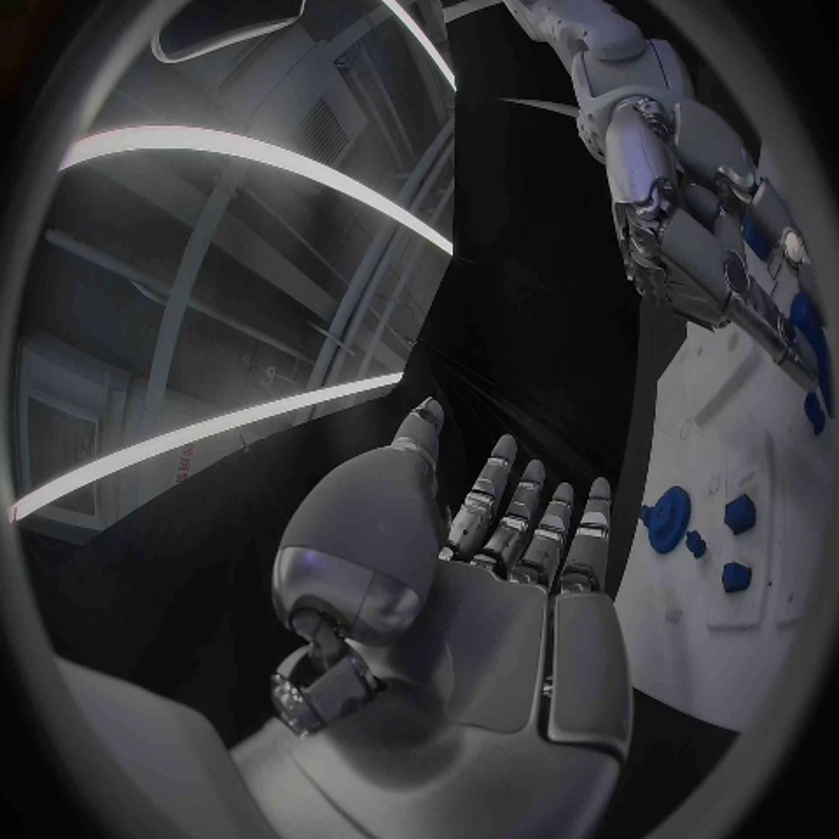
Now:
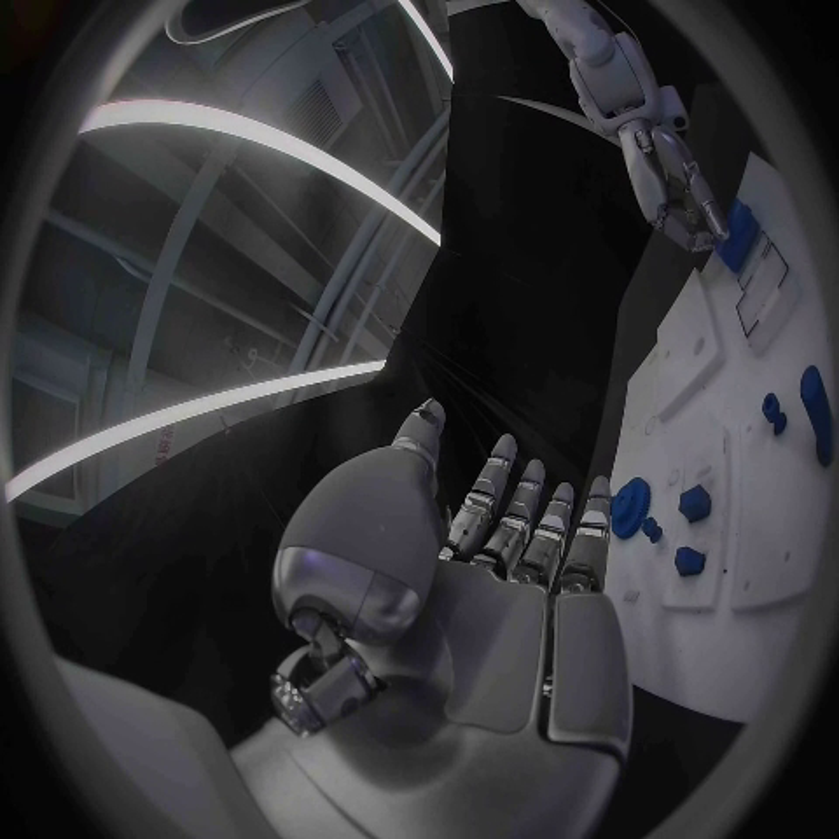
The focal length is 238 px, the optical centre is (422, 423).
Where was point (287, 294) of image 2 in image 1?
[303, 312]
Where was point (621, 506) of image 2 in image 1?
[660, 518]
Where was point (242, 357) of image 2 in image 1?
[260, 375]
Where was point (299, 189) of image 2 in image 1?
[310, 208]
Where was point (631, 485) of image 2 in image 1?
[670, 494]
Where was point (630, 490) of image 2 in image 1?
[668, 500]
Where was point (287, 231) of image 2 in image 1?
[300, 250]
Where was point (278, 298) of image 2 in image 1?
[294, 315]
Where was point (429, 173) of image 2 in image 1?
[437, 183]
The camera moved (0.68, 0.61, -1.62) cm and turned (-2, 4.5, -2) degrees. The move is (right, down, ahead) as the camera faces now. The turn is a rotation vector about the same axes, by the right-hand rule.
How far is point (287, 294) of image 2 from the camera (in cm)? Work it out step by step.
Match in image 1: (303, 312)
Lens distortion: too large to triangulate
Depth by eye ≈ 229.9 cm
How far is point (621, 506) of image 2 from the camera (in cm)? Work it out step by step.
Match in image 1: (660, 518)
Lens distortion: too large to triangulate
Depth by eye ≈ 18.9 cm
